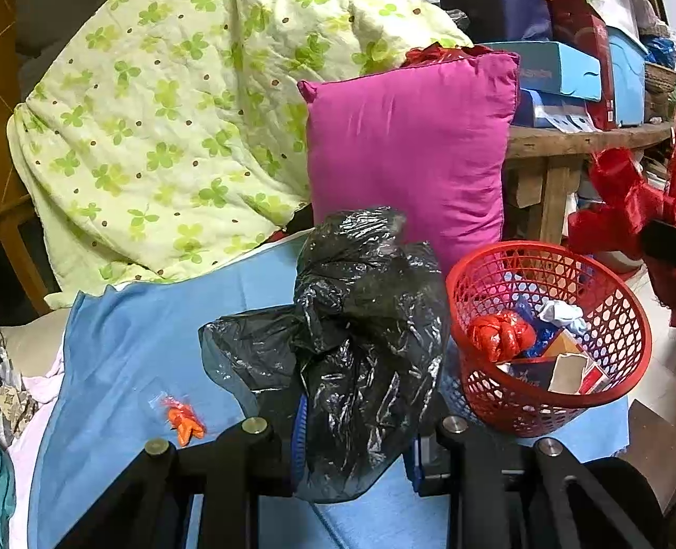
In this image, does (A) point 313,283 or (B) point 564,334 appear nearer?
(A) point 313,283

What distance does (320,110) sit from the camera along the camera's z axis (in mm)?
498

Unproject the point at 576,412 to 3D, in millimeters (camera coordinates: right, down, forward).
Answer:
(218, 126, 215)

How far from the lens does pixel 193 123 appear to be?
0.89m

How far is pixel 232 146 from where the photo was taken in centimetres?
94.0

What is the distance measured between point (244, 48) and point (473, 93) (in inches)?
27.55

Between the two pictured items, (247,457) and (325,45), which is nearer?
(247,457)

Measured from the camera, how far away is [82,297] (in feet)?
2.04

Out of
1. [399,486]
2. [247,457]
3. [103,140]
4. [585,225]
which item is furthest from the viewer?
[103,140]

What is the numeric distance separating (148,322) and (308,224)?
1.815 feet

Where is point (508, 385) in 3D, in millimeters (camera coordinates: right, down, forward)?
(130, 85, 211)

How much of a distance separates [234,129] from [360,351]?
1.02 metres

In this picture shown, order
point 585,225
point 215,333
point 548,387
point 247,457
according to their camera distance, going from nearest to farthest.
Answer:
point 247,457 → point 215,333 → point 585,225 → point 548,387

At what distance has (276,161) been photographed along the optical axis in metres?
0.92

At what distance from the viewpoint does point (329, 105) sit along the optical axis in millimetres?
484

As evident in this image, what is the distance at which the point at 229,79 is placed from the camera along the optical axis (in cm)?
86.5

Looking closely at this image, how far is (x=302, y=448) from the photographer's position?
7.5 centimetres

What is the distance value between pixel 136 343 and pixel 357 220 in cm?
64.0

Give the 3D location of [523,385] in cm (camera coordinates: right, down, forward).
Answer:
(14.1, 8.4, 20.5)

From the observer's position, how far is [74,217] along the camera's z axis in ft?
2.39

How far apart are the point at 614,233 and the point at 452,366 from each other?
30.9 cm

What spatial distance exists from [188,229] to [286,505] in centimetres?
81.3

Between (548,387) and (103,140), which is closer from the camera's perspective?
(548,387)
